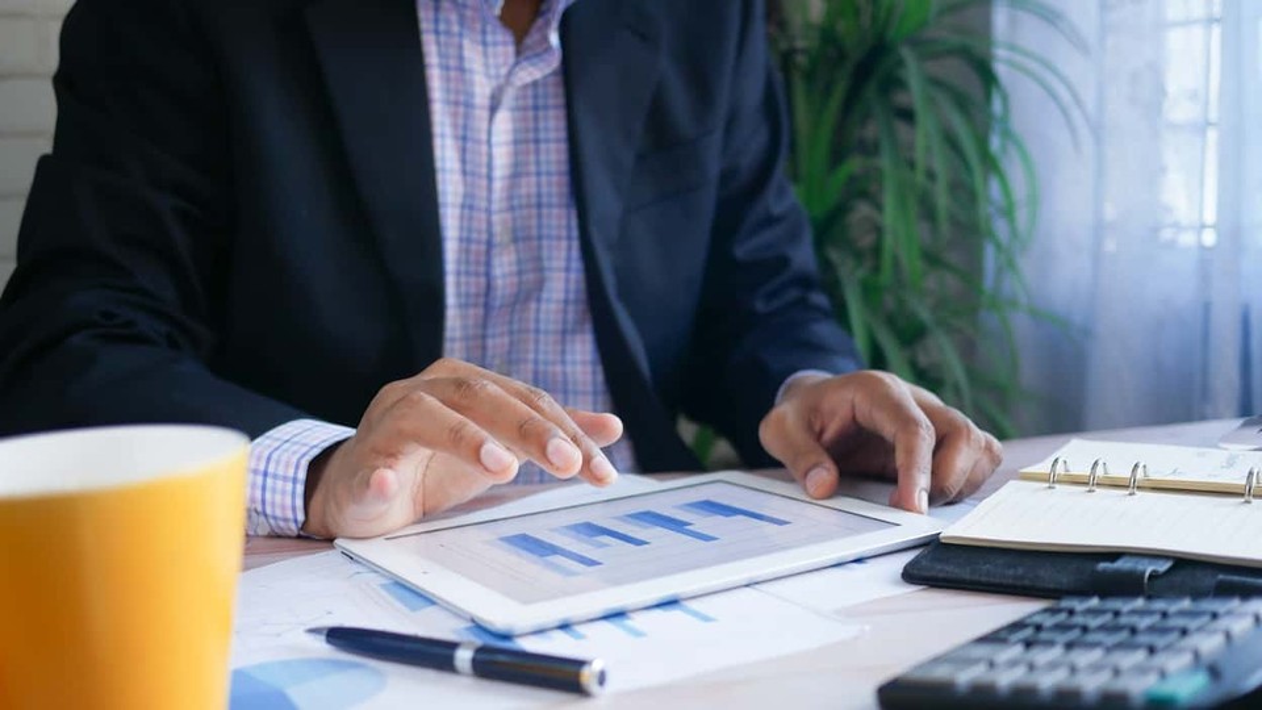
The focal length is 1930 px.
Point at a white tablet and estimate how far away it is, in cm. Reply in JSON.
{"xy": [631, 547], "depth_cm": 90.2}
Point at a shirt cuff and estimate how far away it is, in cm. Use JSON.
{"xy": [285, 473], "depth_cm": 98.6}
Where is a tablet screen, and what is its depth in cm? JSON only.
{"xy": [630, 541], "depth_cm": 91.6}
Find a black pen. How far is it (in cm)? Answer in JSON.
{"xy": [469, 658], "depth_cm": 74.7}
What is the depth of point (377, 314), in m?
1.289
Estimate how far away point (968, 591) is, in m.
0.842
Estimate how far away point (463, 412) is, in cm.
93.2
